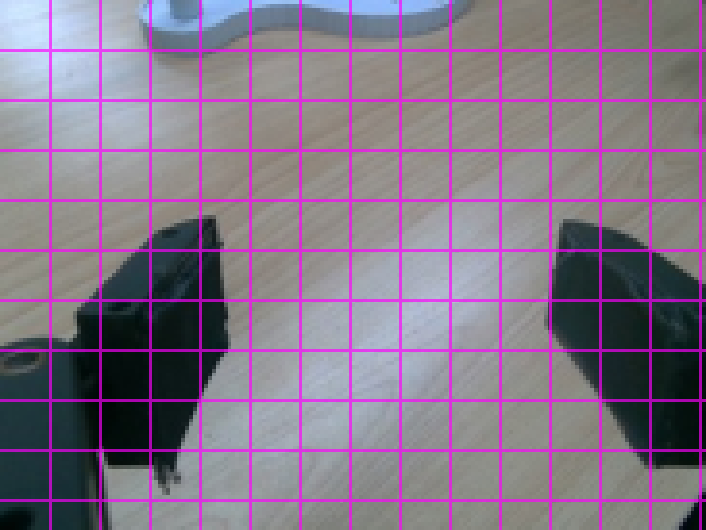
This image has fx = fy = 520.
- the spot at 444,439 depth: 0.19 metres
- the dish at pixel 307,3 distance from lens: 0.34 metres
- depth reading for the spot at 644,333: 0.08 metres
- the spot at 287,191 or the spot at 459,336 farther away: the spot at 287,191
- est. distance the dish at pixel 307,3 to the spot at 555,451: 0.30 metres
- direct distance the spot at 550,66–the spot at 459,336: 0.22 metres
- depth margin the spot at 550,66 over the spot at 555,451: 0.15 metres
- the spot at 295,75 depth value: 0.32 metres
